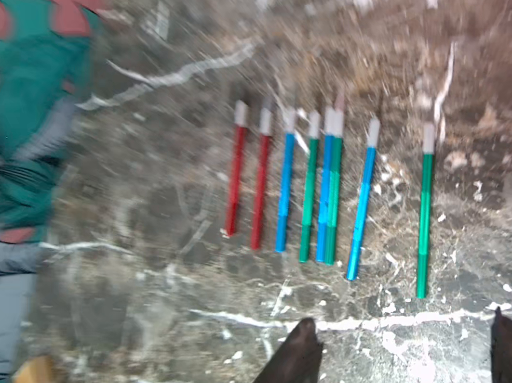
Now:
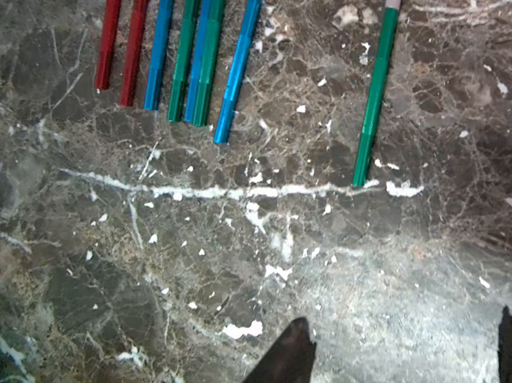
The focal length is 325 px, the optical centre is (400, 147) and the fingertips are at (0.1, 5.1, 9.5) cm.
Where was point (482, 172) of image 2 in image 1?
out of view
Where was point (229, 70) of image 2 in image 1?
[354, 213]
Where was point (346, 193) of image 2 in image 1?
[480, 318]
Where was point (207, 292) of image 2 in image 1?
out of view
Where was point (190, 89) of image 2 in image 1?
[319, 231]
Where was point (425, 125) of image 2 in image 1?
out of view
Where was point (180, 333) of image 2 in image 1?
out of view
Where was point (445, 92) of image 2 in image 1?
out of view
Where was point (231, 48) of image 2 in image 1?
[351, 193]
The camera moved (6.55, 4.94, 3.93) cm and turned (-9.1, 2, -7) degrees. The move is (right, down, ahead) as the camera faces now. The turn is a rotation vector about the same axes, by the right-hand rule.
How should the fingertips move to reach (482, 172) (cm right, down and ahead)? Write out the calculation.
Match in image 1: out of view, so can't triangulate
Depth by eye ~ 16.7 cm
Right of the camera = (x - centre x) * depth / focal length = (482 - 400) * 16.7 / 325 = 4.2 cm
Down from the camera = (y - centre y) * depth / focal length = (172 - 147) * 16.7 / 325 = 1.3 cm
From the fingertips = (right, down, depth) - fingertips = (4.2, 1.3, 16.7) - (0.1, 5.1, 9.5) = (4.1, -3.8, 7.2) cm
Between the fingers? no
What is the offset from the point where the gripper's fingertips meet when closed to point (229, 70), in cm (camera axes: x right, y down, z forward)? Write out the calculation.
Match in image 1: (354, 213)
Lens distortion: small
Without the rotation = (354, 213) rotated by (9.1, -2, 7) degrees = (339, 154)
Parallax in x = 339 - 229 = 110 px
Pixels from centre = 339 - 400 = -61 px
Depth = (focal length * move right - pixels from centre * move ahead) / parallax = (325 * 6.55 - (-61) * 3.93) / 110 = (2128.75 - (-239.73)) / 110 = 2368.48 / 110 = 21.5 cm
Right of the camera ~ -11.3 cm
Down from the camera ~ -4.8 cm
From the fingertips = (right, down, depth) - fingertips = (-11.3, -4.8, 21.5) - (0.1, 5.1, 9.5) = (-11.4, -9.9, 12.0) cm
Between the fingers? no
